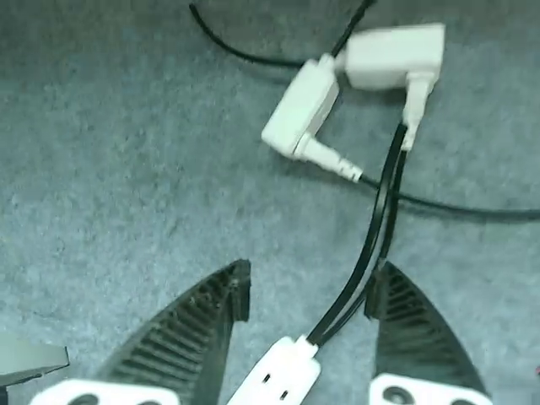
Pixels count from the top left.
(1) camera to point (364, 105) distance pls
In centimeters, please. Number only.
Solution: 23.4
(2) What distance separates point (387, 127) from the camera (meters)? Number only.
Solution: 0.227
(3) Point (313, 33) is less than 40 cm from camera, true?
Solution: yes
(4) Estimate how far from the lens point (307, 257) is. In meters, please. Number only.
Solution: 0.230
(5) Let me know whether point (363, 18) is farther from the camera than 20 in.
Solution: no
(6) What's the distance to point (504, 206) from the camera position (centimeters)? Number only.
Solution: 20.3
